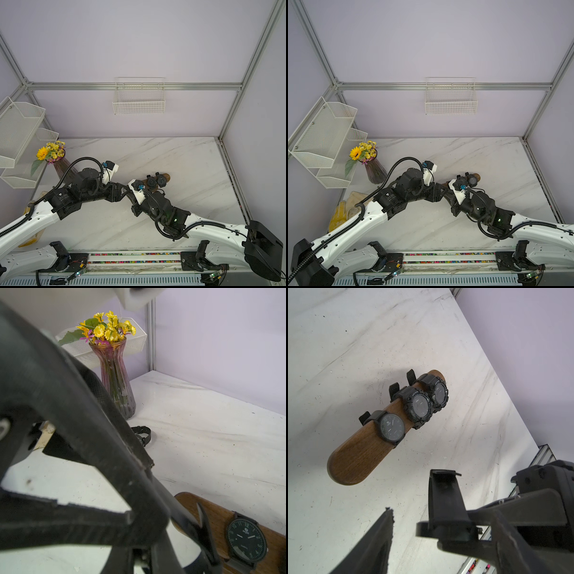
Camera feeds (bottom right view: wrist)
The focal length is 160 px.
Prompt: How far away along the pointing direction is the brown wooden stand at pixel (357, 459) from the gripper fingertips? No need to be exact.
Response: 11 cm.

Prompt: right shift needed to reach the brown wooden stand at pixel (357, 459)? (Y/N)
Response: N

